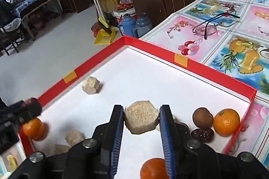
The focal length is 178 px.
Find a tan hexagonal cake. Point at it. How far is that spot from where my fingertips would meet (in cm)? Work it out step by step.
Where the fingertips would meet: pixel (141, 115), depth ≈ 12.9 cm
Tan hexagonal cake: pixel (140, 116), depth ≈ 11.9 cm
Ahead = object depth − fingertip depth = 11.9 − 12.9 = -1.0 cm
Right of the fingertips ≈ 0.0 cm
Down from the fingertips ≈ -0.2 cm
Straight-line distance = √(ahead² + right² + down²) = √((-1.0)² + 0.0² + (-0.2)²) = 1.0 cm
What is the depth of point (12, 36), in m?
2.90
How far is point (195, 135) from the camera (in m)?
0.17
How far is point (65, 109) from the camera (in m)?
0.26
